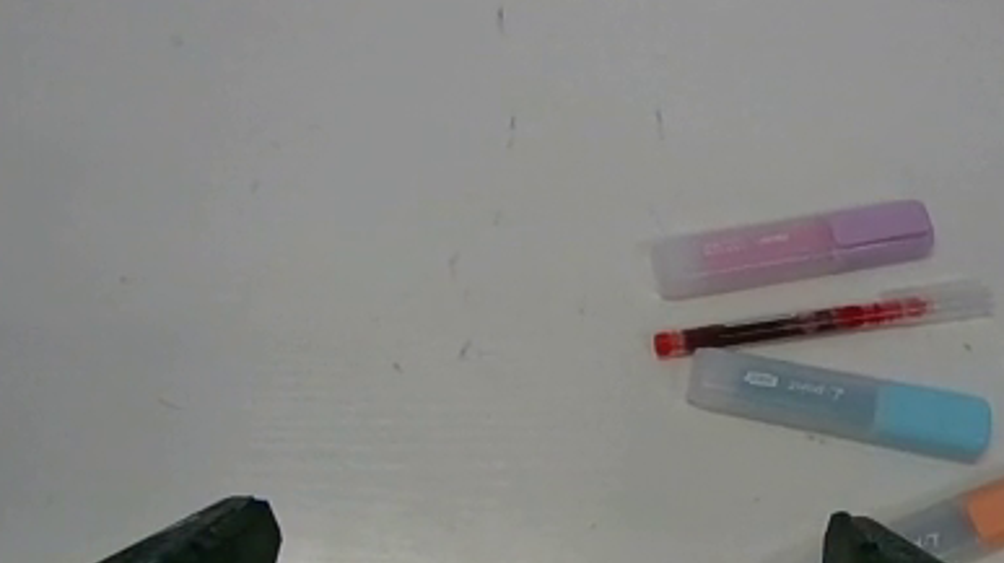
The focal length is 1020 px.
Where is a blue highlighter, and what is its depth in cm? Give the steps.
Location: (937, 421)
Endpoints: (691, 373), (988, 432)
Apparent span = √((988 − 691)² + (432 − 373)²) = 303 px
True span ≈ 11.6 cm
Distance from the camera = focal length × true span ÷ apparent span = 1020 × 11.6 ÷ 303 = 39.0 cm
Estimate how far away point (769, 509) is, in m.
0.39
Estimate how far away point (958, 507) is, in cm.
38.5
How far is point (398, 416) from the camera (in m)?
0.40
